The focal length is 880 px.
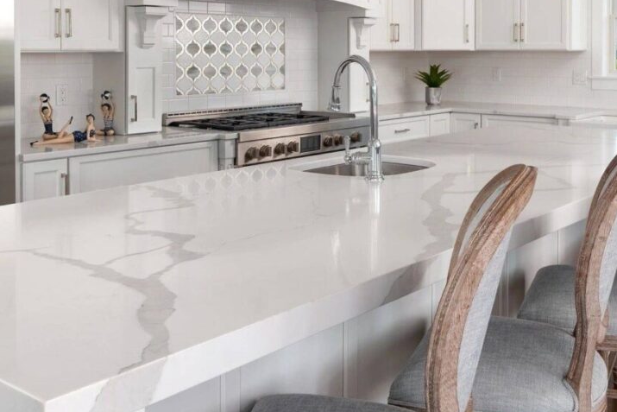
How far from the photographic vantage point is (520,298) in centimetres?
297

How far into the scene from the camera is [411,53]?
730cm

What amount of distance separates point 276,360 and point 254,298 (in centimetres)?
50

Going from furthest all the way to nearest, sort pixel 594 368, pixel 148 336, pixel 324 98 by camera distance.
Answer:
1. pixel 324 98
2. pixel 594 368
3. pixel 148 336

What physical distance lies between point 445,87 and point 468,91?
0.23 meters

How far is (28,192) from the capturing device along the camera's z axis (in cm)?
387

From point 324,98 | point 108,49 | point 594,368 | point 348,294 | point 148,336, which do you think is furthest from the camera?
point 324,98

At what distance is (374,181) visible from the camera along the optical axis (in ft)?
8.92

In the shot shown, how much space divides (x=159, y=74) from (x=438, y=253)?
328 cm

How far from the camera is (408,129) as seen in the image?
6294 millimetres

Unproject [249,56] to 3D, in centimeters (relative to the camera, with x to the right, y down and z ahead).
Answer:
(-39, -99, 577)

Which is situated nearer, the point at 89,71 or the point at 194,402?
the point at 194,402

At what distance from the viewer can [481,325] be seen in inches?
58.5

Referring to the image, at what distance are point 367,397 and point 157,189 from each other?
2.84 ft

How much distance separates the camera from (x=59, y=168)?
13.1 ft

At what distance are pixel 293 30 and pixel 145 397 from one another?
204 inches

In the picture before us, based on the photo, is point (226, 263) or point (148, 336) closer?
point (148, 336)

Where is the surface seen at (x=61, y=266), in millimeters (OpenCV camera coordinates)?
(-460, 111, 1661)

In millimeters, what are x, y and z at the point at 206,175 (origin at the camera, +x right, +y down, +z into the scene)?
(-331, -100, 2877)

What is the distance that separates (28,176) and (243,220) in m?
2.05

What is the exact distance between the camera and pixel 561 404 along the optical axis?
1.88 m

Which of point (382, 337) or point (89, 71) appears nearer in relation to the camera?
point (382, 337)

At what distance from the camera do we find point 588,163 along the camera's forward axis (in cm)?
309
